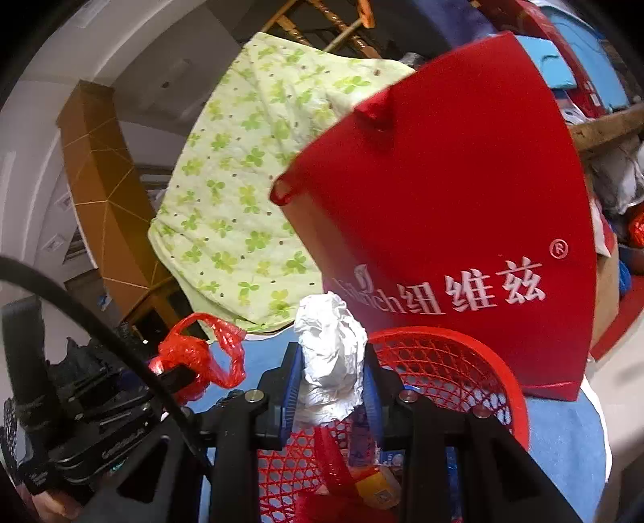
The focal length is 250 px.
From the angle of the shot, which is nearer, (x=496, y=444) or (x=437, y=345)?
(x=496, y=444)

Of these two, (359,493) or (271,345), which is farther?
(271,345)

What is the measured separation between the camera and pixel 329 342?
0.104 meters

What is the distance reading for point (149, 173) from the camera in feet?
9.076

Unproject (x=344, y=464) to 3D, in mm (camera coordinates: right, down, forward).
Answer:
(18, 173, 188)

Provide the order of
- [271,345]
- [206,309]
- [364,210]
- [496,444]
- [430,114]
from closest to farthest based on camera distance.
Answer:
[496,444] → [430,114] → [364,210] → [271,345] → [206,309]

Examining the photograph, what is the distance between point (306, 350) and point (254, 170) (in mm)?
1117

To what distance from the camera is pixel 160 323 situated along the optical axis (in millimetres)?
1106

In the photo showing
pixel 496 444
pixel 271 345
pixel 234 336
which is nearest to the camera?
pixel 496 444

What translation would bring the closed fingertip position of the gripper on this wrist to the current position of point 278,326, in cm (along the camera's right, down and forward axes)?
(-18.3, 13.0, 79.9)

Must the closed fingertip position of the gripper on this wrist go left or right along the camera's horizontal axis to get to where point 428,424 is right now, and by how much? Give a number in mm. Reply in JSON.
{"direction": "right", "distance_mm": 30}

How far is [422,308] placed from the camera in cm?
20.7

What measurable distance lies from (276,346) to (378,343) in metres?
0.563

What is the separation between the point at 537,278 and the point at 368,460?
20.9cm

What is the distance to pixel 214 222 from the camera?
43.71 inches

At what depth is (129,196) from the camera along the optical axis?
1082mm

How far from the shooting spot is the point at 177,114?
220.4 centimetres

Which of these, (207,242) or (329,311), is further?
(207,242)

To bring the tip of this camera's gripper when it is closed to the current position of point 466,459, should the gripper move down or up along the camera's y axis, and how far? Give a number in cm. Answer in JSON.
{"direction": "down", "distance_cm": 1.8}

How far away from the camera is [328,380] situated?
102 mm

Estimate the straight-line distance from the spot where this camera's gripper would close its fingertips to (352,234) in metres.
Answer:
0.104

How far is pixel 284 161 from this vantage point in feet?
3.260

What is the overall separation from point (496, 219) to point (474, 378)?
0.129 meters

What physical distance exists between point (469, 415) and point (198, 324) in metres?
1.446

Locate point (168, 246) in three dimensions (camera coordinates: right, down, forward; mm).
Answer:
(-861, -196, 1136)

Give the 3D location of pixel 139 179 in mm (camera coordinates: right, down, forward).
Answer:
(-1267, -703, 1206)

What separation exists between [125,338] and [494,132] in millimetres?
1556
